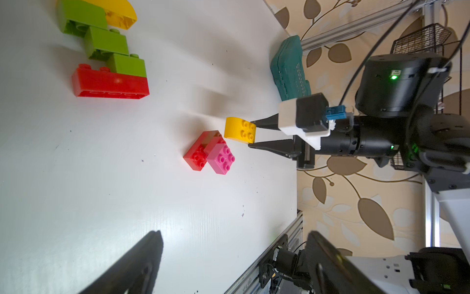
The physical width of the pink brick near [221, 158] comes out to 3.8 cm.
The pink brick near [221, 158] has a depth from the camera of 26.0 cm.
